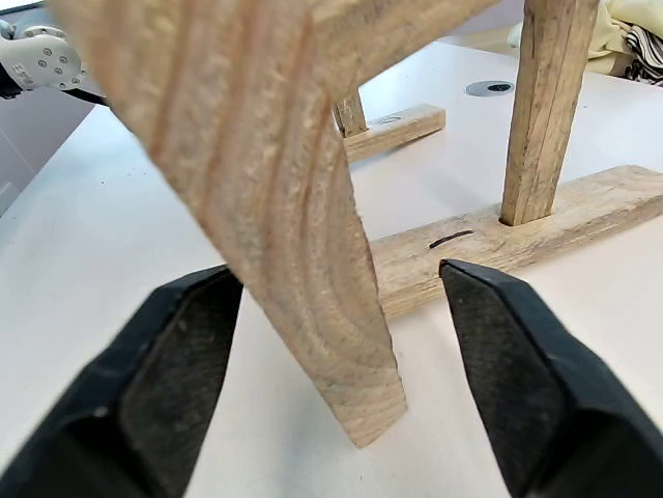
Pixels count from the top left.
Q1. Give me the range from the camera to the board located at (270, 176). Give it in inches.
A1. 2.4 in

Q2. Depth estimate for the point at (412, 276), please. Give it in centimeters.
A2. 15.8 cm

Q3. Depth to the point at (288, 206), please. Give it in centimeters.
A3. 6.5 cm

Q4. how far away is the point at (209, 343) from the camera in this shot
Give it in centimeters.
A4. 7.4 cm

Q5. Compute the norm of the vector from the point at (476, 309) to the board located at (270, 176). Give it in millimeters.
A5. 57 mm

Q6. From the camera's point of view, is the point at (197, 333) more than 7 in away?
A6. no

